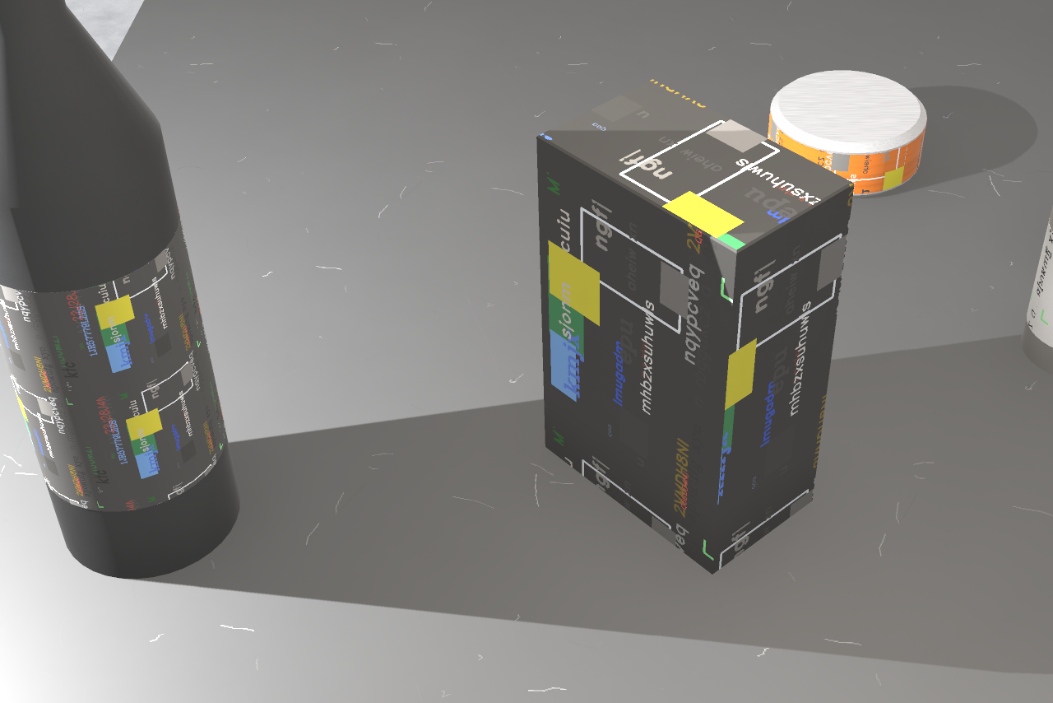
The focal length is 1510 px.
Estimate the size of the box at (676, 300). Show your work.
Real size ≈ 17.7 cm
Edges: (647, 524), (702, 105)
Apparent size = √((702 - 647)² + (524 - 105)²) = 423 px
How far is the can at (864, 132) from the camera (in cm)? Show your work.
Real size ≈ 8.6 cm
Edges: (792, 82), (916, 168)
Apparent size = √((916 - 792)² + (168 - 82)²) = 151 px
Distance = focal length × real size / apparent size = 1510 × 8.6 / 151 = 86.0 cm
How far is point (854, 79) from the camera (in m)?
0.850
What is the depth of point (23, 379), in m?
0.564
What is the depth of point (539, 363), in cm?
72.2
